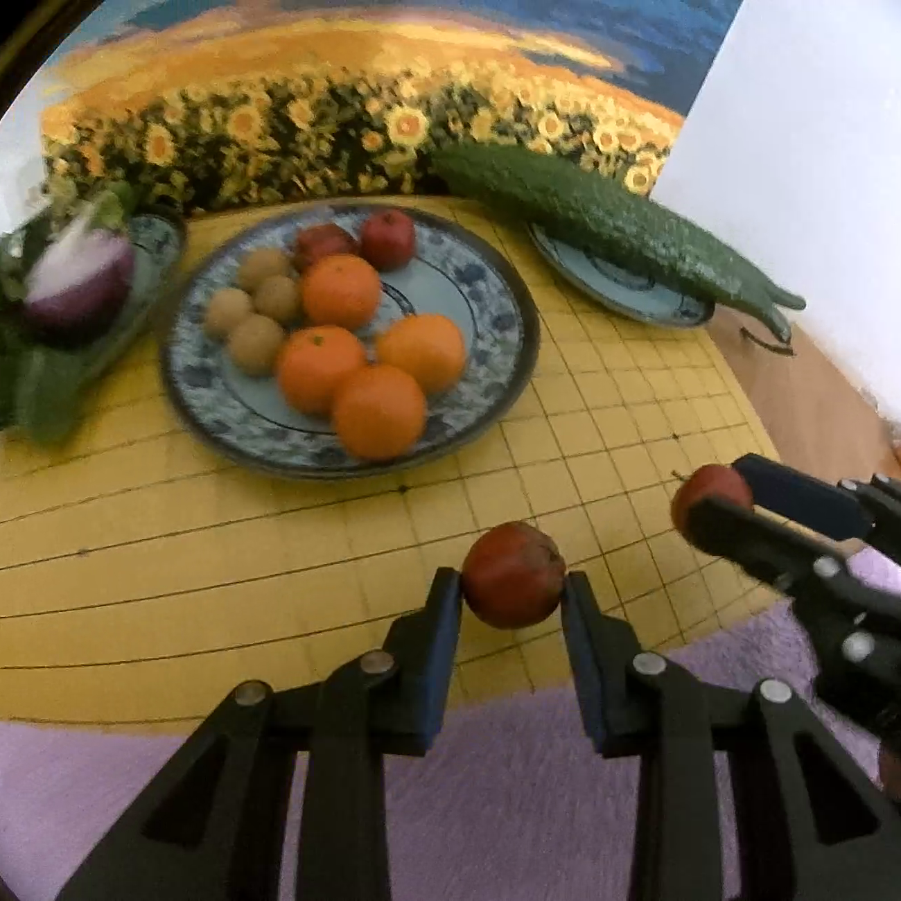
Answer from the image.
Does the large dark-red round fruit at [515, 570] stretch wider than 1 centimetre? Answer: Yes
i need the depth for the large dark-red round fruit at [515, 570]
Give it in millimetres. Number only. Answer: 110
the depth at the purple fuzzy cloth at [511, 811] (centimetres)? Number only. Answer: 11.0
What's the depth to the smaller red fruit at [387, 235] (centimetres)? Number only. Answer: 18.0
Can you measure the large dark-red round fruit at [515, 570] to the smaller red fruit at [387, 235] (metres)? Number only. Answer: 0.170
